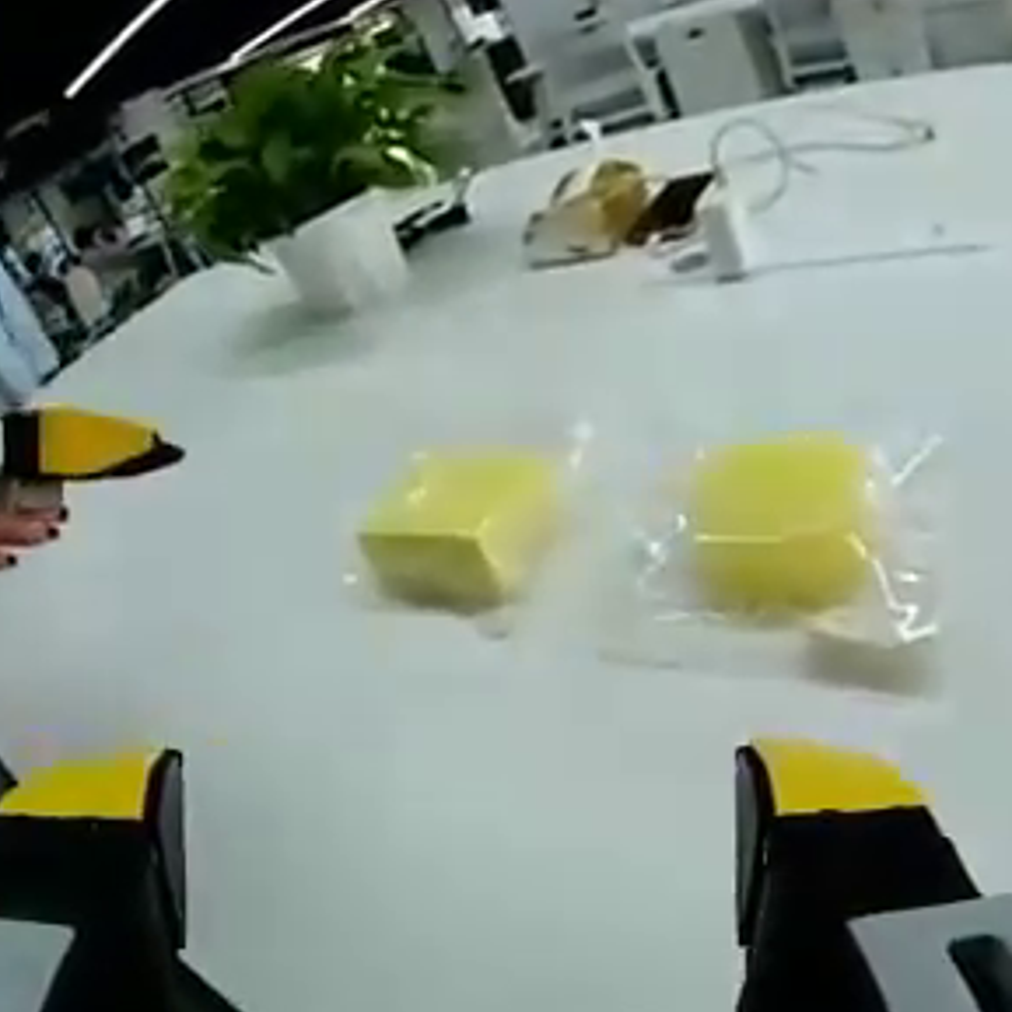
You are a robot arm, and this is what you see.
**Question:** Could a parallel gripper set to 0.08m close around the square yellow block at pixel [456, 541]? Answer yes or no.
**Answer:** No

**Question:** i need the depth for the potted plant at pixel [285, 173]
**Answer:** Approximately 0.734m

